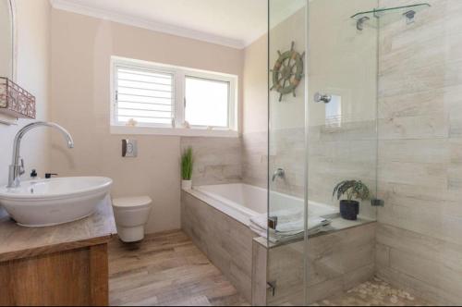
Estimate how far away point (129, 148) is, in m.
2.469
